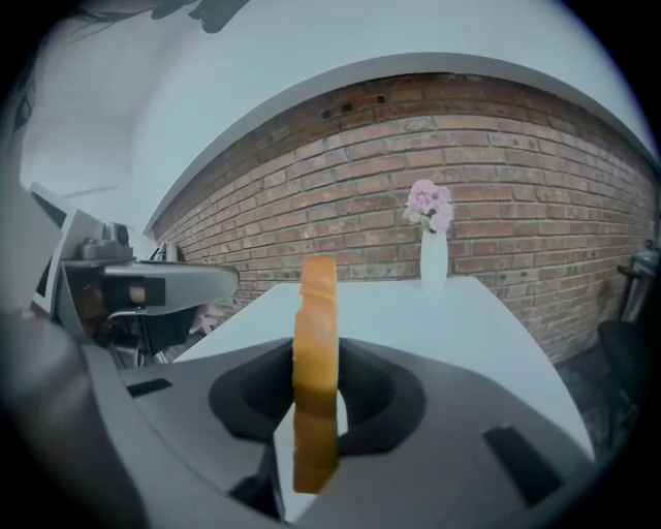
Measured from the camera, the closer of pixel (357,201) and the vase at (433,248) is the vase at (433,248).
From where the picture was taken, pixel (250,227) is about 67.3 centimeters away.
The z-distance from the camera to pixel (198,282) is 9.4 centimeters.
The estimated distance from the vase at (433,248) to pixel (357,261) is 25.5 centimeters.
Seen from the camera, pixel (411,213) lies at a depth of 35.0 centimeters.
Between pixel (284,204) and pixel (426,322), the one more in the foreground is pixel (426,322).
The estimated depth of pixel (357,261) from the camera is 55.2 centimeters.
